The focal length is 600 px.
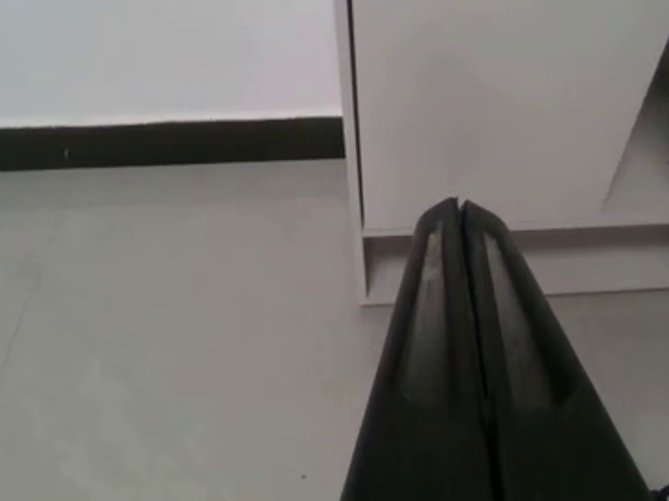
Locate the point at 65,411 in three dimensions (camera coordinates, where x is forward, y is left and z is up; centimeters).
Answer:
(58.9, 24.7, -15.0)

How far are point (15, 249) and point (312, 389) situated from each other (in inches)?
14.69

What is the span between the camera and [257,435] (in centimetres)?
56.1

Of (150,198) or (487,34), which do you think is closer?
(487,34)

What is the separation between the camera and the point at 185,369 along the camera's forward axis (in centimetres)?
60.6

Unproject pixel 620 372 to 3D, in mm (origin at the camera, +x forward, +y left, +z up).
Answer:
(577, -288, -125)

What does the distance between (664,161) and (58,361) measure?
62.9 cm

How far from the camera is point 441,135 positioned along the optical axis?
44.9cm

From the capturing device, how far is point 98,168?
76.4 centimetres

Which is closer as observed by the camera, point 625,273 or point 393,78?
point 393,78

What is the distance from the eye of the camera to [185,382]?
598mm

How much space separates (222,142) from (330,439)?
376 millimetres

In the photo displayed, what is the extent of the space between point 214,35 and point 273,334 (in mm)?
316

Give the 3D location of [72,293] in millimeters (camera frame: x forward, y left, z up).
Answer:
(665, 272, -45)

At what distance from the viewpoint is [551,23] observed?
376 millimetres

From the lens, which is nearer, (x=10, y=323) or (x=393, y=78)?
(x=393, y=78)

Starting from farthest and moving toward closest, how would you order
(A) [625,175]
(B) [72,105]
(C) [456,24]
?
1. (B) [72,105]
2. (A) [625,175]
3. (C) [456,24]

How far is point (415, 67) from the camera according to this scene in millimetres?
402

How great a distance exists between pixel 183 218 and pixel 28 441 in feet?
0.891

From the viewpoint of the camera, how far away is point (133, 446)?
1.846 feet

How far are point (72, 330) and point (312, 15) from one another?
0.402 metres

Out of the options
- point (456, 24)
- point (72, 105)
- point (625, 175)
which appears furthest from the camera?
point (72, 105)

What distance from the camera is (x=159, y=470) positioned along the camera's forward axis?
0.548 meters
